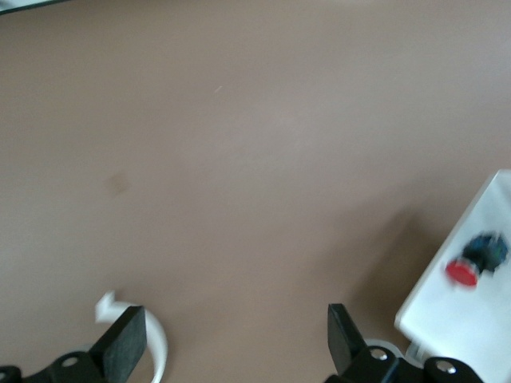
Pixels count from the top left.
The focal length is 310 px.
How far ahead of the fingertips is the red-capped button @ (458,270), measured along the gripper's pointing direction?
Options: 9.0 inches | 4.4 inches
9.0 inches
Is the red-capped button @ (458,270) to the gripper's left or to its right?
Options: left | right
right
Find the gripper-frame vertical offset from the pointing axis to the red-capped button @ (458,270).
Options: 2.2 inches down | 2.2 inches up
2.2 inches down
